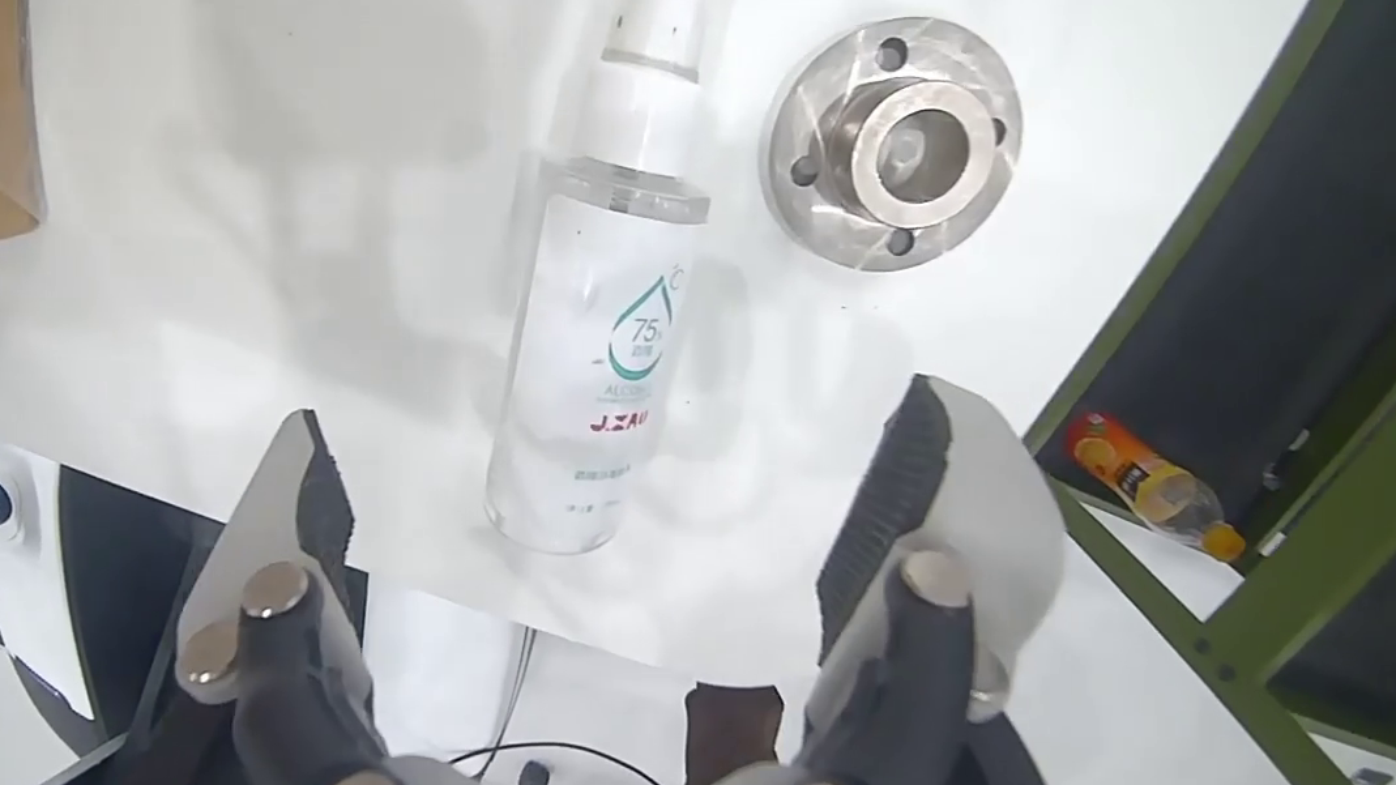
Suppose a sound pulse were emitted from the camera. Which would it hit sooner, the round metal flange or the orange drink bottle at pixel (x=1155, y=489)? The round metal flange
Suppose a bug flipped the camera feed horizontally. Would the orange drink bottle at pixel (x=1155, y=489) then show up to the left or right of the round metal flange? Left
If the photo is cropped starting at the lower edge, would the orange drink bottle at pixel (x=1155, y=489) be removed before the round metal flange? Yes
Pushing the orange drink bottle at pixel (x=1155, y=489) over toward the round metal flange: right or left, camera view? Left
